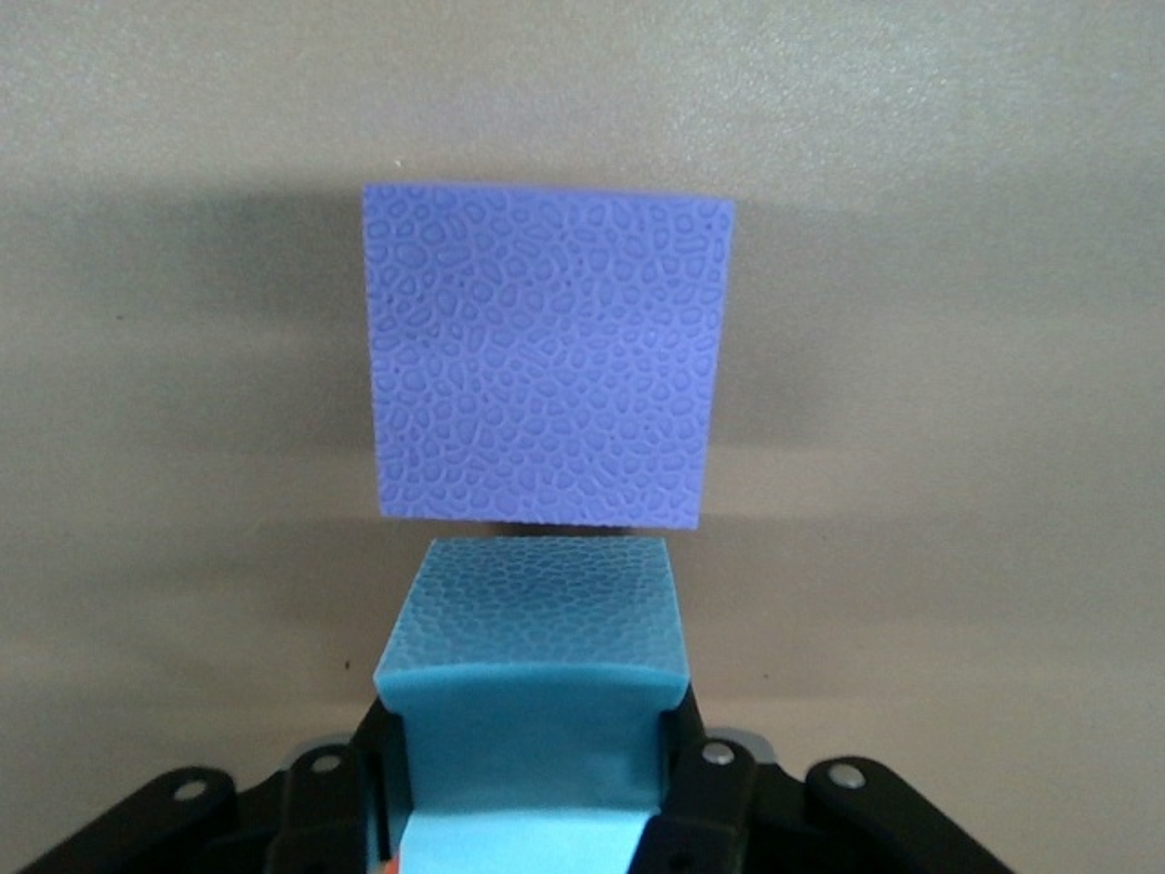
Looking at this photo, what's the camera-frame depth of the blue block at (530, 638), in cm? 14.0
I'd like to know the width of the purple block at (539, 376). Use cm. 5.8
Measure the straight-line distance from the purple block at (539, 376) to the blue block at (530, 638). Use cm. 5.4
